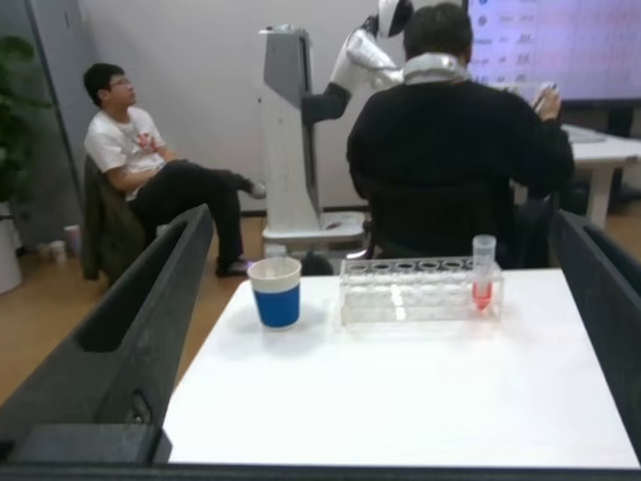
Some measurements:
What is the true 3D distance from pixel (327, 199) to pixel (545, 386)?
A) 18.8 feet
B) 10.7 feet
B)
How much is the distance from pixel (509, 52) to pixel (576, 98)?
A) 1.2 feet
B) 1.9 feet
B)
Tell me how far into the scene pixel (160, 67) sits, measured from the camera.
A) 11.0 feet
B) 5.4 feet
A)
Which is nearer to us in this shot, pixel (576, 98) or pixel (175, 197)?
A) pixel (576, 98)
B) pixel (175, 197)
B)
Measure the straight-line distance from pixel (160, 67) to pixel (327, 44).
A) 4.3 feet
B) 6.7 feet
A)
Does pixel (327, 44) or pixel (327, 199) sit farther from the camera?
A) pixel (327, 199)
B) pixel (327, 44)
A)
